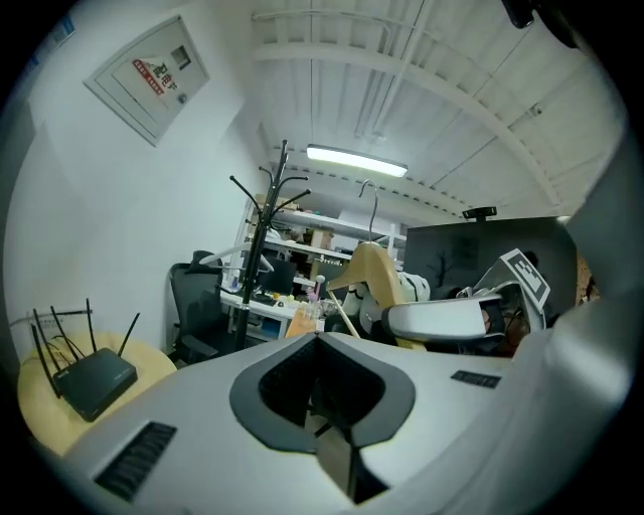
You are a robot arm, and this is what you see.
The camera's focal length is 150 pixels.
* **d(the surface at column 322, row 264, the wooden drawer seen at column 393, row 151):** not in the image
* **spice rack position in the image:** no spice rack in this image
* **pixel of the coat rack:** column 264, row 216
